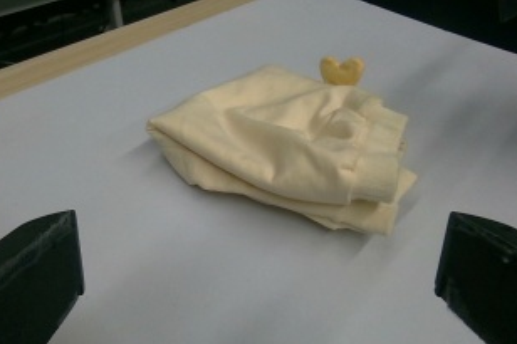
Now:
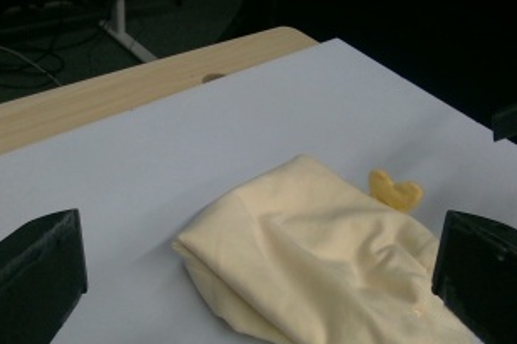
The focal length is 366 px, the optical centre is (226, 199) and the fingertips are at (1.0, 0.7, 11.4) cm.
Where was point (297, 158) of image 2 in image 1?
[262, 68]
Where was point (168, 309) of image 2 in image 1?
[149, 186]
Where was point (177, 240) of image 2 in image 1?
[150, 124]
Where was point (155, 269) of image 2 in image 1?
[137, 161]
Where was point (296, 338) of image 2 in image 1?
[249, 178]
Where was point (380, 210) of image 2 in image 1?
[328, 87]
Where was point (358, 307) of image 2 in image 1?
[297, 143]
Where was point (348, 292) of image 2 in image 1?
[291, 137]
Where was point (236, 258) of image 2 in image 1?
[197, 129]
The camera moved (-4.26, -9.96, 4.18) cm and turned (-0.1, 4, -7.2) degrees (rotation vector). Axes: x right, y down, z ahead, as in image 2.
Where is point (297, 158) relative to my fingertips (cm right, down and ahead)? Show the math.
Same point in image 1: (262, 68)
Lens distortion: small
With the camera's turn undone = (262, 68) rotated by (0.1, -4, 7.2) degrees = (252, 72)
Disparity in y = 72 − 158 = -86 px
Pixels from centre = 72 − 199 = -127 px
Depth = (focal length × move down − pixels from centre × move ahead) ÷ disparity = (366 × (-9.96) − (-127) × 4.18) ÷ (-86) = (-3645.36 − (-530.86)) ÷ (-86) = -3114.5 ÷ (-86) = 36.2 cm
Right of the camera = (x − centre x) × depth ÷ focal length = (297 − 226) × 36.2 ÷ 366 = 7.0 cm
Down from the camera = (y − centre y) × depth ÷ focal length = (158 − 199) × 36.2 ÷ 366 = -4.1 cm
Offset = (right, down, depth) − fingertips = (7.0, -4.1, 36.2) − (1.0, 0.7, 11.4) = (6.0, -4.8, 24.8) cm
Between the fingers? no
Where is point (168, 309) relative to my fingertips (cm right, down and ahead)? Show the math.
Same point in image 1: (149, 186)
Lens distortion: small
With the camera's turn undone = (149, 186) rotated by (0.1, -4, 7.2) degrees = (124, 174)
Disparity in y = 174 − 309 = -135 px
Pixels from centre = 174 − 199 = -25 px
Depth = (focal length × move down − pixels from centre × move ahead) ÷ disparity = (366 × (-9.96) − (-25) × 4.18) ÷ (-135) = (-3645.36 − (-104.5)) ÷ (-135) = -3540.86 ÷ (-135) = 26.2 cm
Right of the camera = (x − centre x) × depth ÷ focal length = (168 − 226) × 26.2 ÷ 366 = -4.2 cm
Down from the camera = (y − centre y) × depth ÷ focal length = (309 − 199) × 26.2 ÷ 366 = 7.9 cm
Offset = (right, down, depth) − fingertips = (-4.2, 7.9, 26.2) − (1.0, 0.7, 11.4) = (-5.2, 7.2, 14.8) cm
Between the fingers? no
